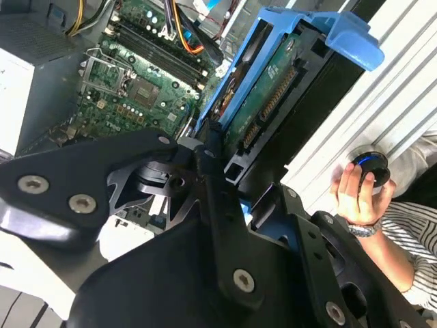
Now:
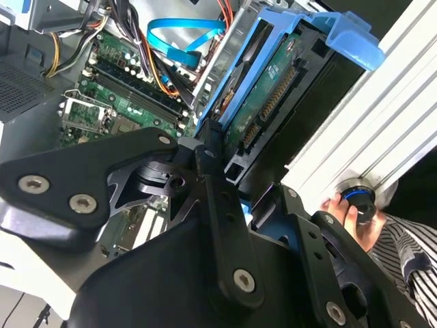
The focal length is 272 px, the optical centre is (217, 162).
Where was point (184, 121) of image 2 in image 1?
[203, 82]
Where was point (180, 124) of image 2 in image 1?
[199, 84]
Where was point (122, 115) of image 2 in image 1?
[141, 77]
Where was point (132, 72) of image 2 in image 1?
[154, 31]
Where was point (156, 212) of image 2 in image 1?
hidden
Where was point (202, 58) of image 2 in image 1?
[226, 11]
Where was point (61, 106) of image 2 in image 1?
[83, 65]
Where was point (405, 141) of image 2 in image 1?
[418, 107]
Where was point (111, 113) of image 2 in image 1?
[131, 75]
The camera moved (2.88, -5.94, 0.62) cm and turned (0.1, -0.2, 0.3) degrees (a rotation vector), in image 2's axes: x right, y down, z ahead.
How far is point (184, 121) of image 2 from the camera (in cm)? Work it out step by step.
In image 1: (203, 82)
Lens distortion: small
Without the rotation = (203, 82) rotated by (-0.1, 0.2, -0.3) degrees = (204, 83)
Shift in y = 83 - 121 = -38 px
Pixels from centre = 83 - 162 = -79 px
Depth = (focal length × move down - pixels from centre × move ahead) / shift = (272 × (-5.94) - (-79) × 0.62) / (-38) = (-1615.68 - (-48.98)) / (-38) = -1566.7 / (-38) = 41.2 cm
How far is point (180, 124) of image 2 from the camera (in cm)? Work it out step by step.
In image 1: (199, 84)
Lens distortion: small
Without the rotation = (199, 84) rotated by (-0.1, 0.2, -0.3) degrees = (200, 85)
Shift in y = 85 - 124 = -39 px
Pixels from centre = 85 - 162 = -77 px
Depth = (focal length × move down - pixels from centre × move ahead) / shift = (272 × (-5.94) - (-77) × 0.62) / (-39) = (-1615.68 - (-47.74)) / (-39) = -1567.94 / (-39) = 40.2 cm
